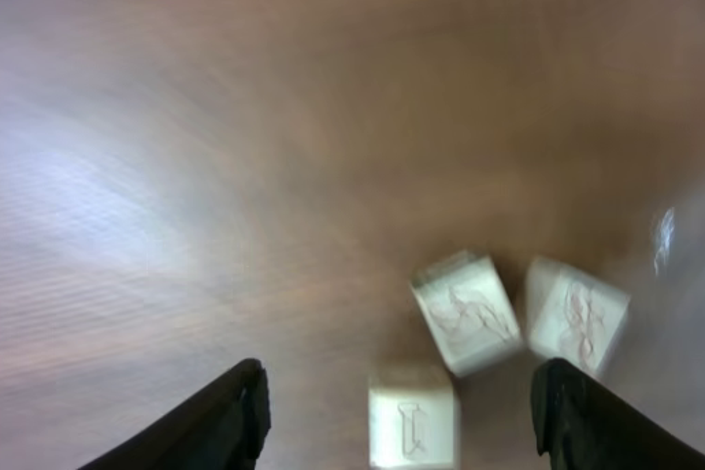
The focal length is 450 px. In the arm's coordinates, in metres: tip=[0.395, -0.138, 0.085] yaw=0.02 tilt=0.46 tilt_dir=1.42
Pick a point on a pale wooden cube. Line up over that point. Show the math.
Pale wooden cube: pixel (459, 292)
Spot straight below the gripper: (387, 303)
Gap right in the picture ~ 0.025 m
Gap up in the picture ~ 0.008 m
Picture right, in the arm's axes = (cos(yaw), sin(yaw)) = (cos(0.02), sin(0.02)) = (1.000, 0.020)
Picture up, in the arm's axes = (-sin(yaw), cos(yaw)) = (-0.020, 1.000)
Move = gap right * picture right + gap up * picture up = 0.025 * (1.000, 0.020) + 0.008 * (-0.020, 1.000) = (0.025, 0.009) m
Goal = tip + move = (0.395, -0.138) + (0.025, 0.009) = (0.420, -0.129) m
Distance to move = sqrt(0.025**2 + 0.009**2) = 0.027 m
Already lined up (within 0.02 m)? 0.027 >= 0.02, so no
